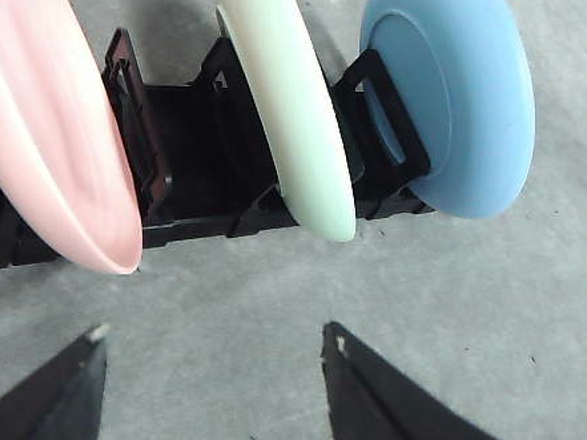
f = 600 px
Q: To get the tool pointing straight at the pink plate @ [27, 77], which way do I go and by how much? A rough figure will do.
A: 10 cm to the left; 2 cm up.
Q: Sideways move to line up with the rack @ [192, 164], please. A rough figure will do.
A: 2 cm to the left.
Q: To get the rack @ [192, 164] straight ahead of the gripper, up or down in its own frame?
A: Down.
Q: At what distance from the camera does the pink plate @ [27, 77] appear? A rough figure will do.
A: About 31 cm.
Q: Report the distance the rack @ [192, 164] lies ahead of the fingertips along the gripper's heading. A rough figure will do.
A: About 29 cm.
